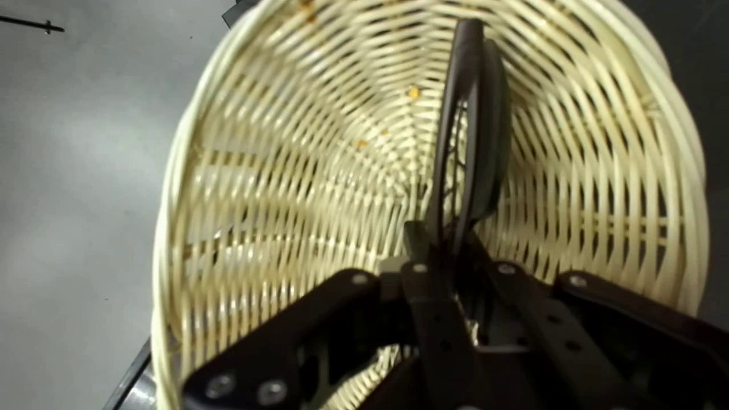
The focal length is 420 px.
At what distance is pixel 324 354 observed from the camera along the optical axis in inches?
3.94

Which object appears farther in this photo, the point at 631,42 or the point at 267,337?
the point at 631,42

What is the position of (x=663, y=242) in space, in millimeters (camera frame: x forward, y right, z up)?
(127, 91, -11)

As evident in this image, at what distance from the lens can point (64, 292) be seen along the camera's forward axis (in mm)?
1159

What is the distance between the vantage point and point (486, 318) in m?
0.128

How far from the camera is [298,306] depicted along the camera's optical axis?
0.106 m

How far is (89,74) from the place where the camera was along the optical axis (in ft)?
3.277

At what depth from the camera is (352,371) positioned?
0.116 metres

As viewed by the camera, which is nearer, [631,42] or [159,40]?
[631,42]

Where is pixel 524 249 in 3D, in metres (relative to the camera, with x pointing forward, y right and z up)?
(0.173, 0.066, -0.018)

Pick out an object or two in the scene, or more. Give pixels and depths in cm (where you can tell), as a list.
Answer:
- dark utensil (478, 128): 13.4 cm
- wicker basket (308, 193)

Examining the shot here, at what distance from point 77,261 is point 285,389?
4.256ft

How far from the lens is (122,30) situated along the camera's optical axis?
96.1cm

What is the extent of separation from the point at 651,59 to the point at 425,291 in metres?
0.090

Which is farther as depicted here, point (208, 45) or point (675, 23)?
point (208, 45)

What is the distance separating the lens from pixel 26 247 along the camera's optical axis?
45.02 inches

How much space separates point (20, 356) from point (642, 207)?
1628 millimetres

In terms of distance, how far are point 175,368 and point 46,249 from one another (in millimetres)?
1277
